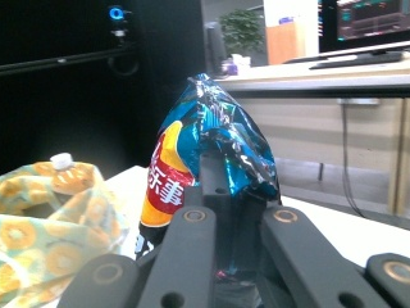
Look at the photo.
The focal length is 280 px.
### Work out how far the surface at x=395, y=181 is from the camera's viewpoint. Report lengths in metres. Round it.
About 1.4 metres

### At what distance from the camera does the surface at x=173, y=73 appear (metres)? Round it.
About 1.6 metres

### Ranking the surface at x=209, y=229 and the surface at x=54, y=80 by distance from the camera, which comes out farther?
The surface at x=54, y=80

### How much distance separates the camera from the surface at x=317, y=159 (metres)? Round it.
About 1.6 metres

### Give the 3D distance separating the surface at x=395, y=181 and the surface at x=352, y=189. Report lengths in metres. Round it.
About 0.3 metres

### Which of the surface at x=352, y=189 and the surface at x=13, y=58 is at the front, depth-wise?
The surface at x=13, y=58

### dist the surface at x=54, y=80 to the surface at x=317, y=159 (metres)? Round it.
About 1.5 metres

